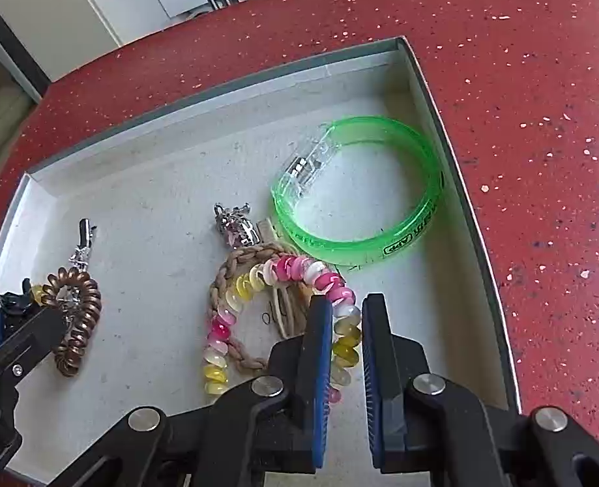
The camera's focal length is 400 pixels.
[request] point (302, 466) or point (483, 192) nearer to camera
[reply] Point (302, 466).
[request] Quick one: depth of point (51, 326)?
[reply] ~15.7 cm.
[request] Find the depth of point (201, 344).
[reply] ~17.3 cm.
[request] distance from point (51, 326) to point (375, 189)?
[reply] ~16.5 cm.
